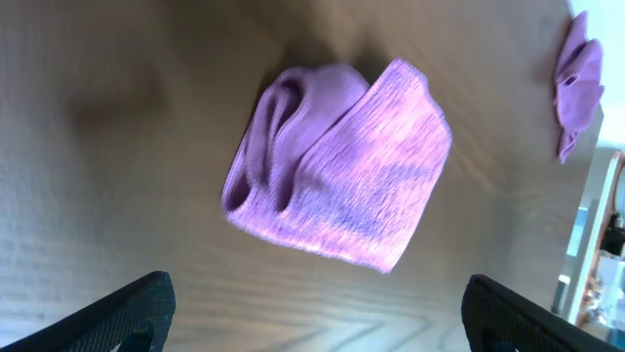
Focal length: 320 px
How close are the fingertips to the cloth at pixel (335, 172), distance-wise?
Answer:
~12.2 cm
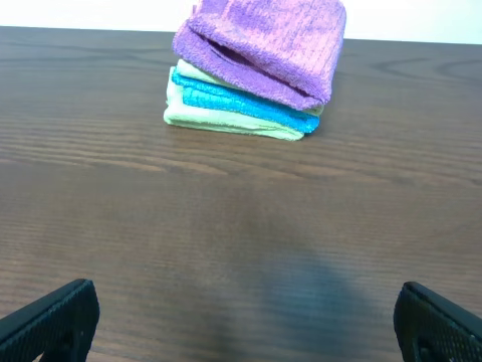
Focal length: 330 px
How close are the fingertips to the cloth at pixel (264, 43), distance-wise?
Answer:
~26.7 cm
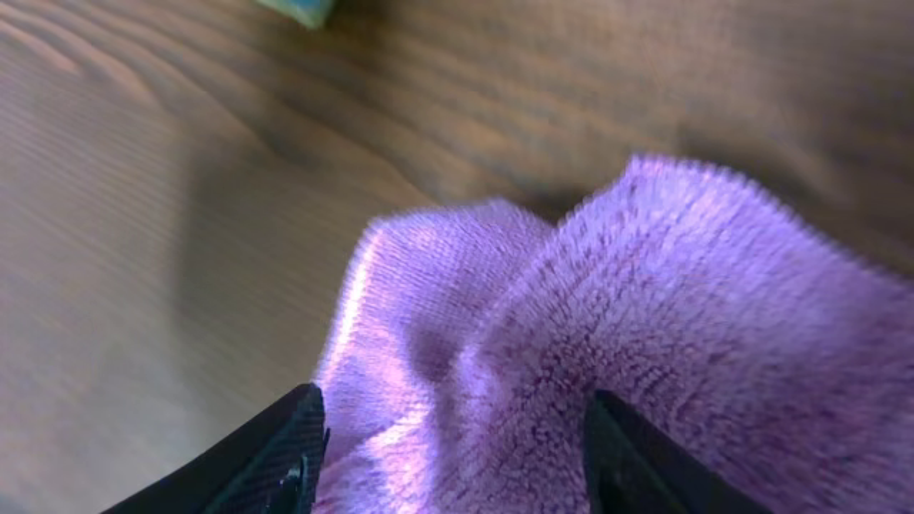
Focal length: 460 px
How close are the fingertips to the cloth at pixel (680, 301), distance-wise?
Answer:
~5.9 cm
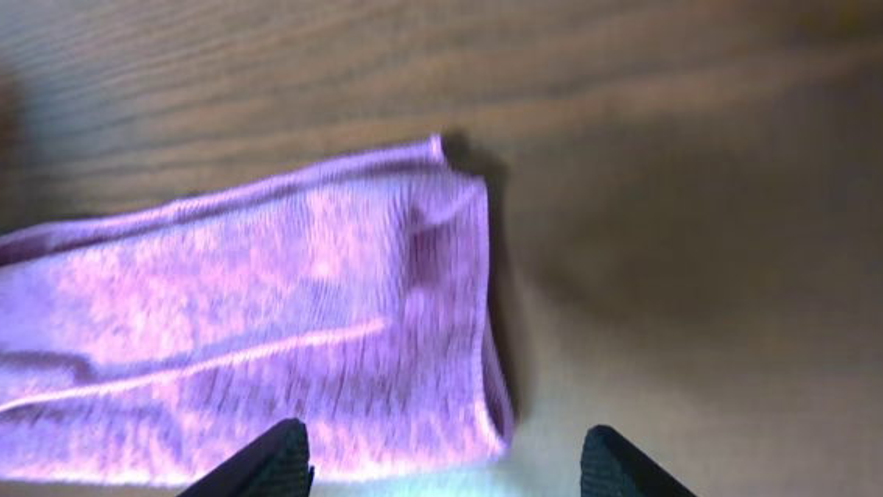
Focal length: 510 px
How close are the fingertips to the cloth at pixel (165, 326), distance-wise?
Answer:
~16.3 cm
